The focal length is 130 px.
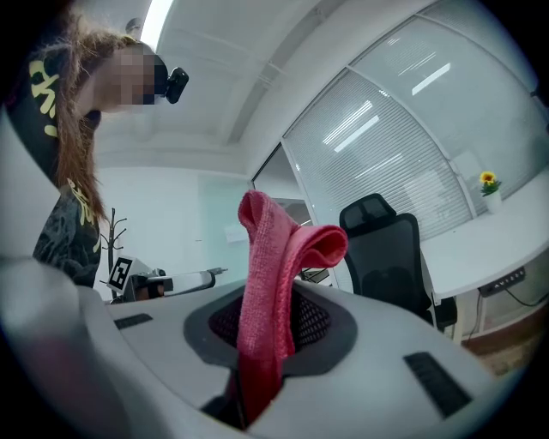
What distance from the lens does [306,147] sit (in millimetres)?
1254

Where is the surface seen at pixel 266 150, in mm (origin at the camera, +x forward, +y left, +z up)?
(1751, 126, 956)

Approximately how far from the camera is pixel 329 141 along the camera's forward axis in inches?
40.76

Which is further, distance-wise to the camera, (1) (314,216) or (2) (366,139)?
(1) (314,216)

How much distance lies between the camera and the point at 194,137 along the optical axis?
2.045 meters

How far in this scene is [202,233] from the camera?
144.6 cm

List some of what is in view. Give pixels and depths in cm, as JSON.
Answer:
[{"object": "chair", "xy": [390, 256], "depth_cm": 60.0}, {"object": "cloth", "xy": [274, 284], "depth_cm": 7.3}]

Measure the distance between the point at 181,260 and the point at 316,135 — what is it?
77.48 inches

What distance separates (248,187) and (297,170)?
102.8 cm

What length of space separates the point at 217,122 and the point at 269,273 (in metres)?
2.892

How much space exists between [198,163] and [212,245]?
1.499 metres

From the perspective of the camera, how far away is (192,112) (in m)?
1.658

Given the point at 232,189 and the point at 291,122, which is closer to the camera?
the point at 291,122

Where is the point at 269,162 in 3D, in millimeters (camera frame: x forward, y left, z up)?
(1848, 79, 808)

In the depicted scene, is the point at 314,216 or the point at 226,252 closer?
the point at 314,216

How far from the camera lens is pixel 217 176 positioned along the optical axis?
188.5 centimetres

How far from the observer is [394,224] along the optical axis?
0.602 meters

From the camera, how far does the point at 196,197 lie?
5.167ft
